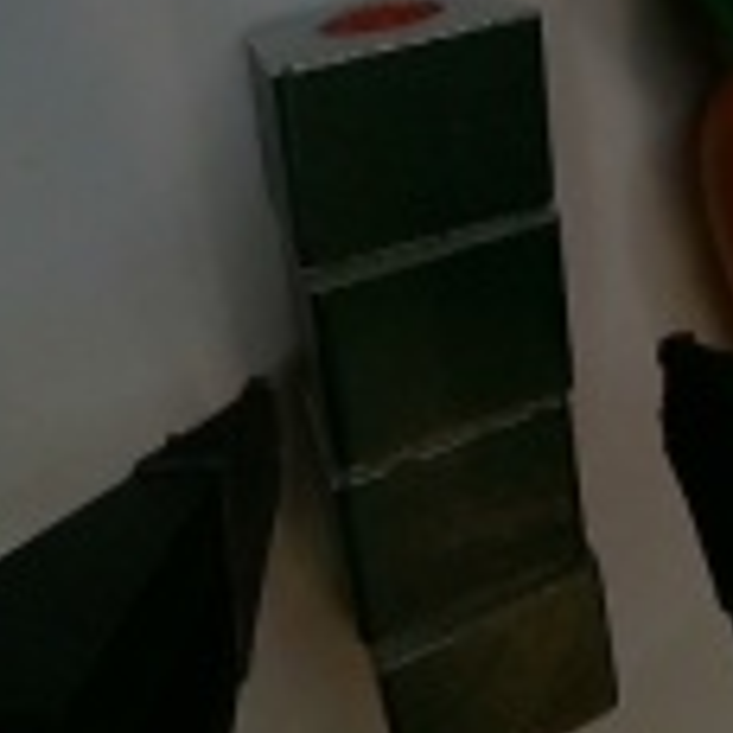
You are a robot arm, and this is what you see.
Of the surface at (207,200) and the surface at (672,634), the one sitting further away is the surface at (672,634).
The camera is separated from the surface at (200,35) by sixteen centimetres.
The segment joining the surface at (111,143) and the surface at (672,634) has a length of thirteen centimetres.
